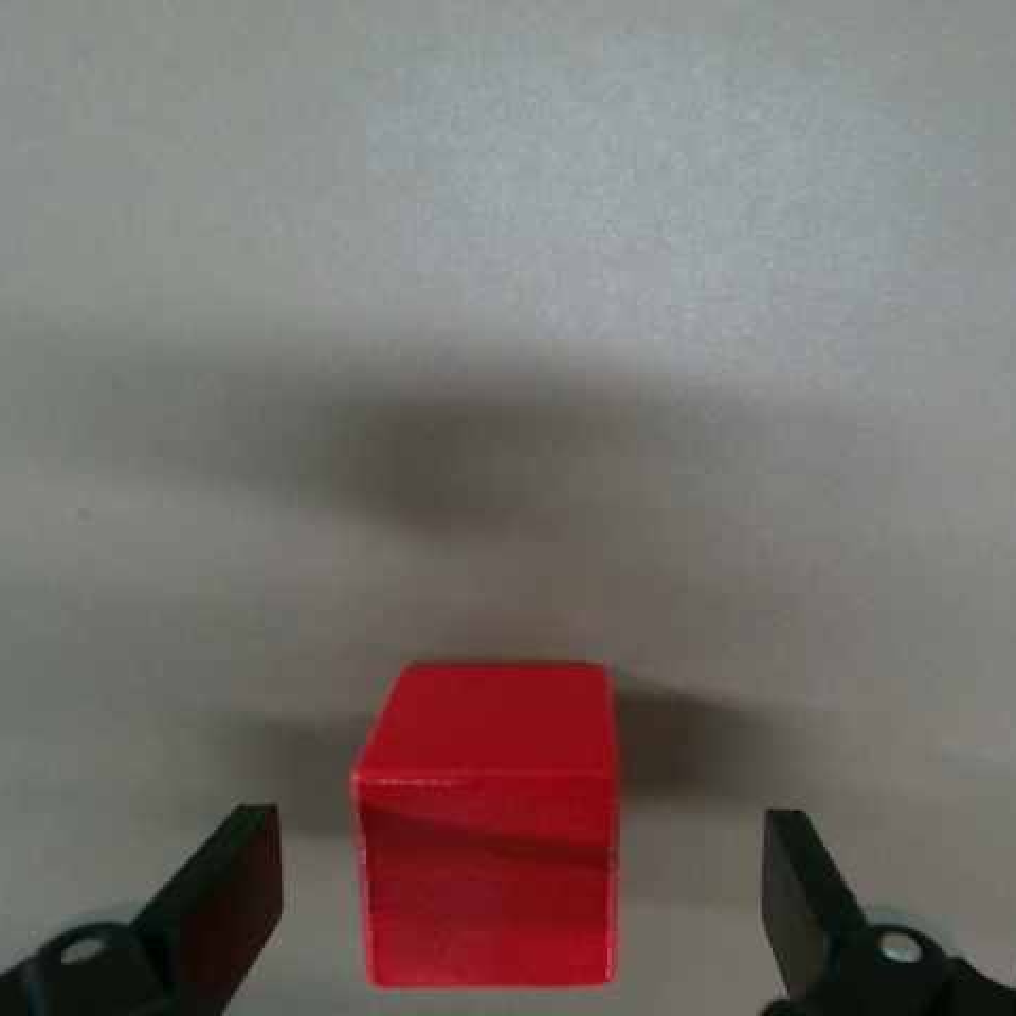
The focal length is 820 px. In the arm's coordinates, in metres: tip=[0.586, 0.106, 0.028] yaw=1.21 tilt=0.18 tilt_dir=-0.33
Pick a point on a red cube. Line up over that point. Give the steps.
Red cube: pixel (487, 828)
Where the gripper would land: (524, 827)
Gap right in the image ≈ -0.005 m
Gap up in the image ≈ 0.011 m
Image right, in the arm's axes = (cos(yaw), sin(yaw)) = (cos(1.21), sin(1.21)) = (0.353, 0.936)
Image up, in the arm's axes = (-sin(yaw), cos(yaw)) = (-0.936, 0.353)
Move = gap right * image right + gap up * image up = -0.005 * (0.353, 0.936) + 0.011 * (-0.936, 0.353) = (-0.012, -0.001) m
Goal = tip + move = (0.586, 0.106) + (-0.012, -0.001) = (0.574, 0.105) m
Distance to move = sqrt((-0.012)^2 + (-0.001)^2) = 0.012 m
Lined up before the move (within 0.02 m)? 0.012 < 0.02, so yes
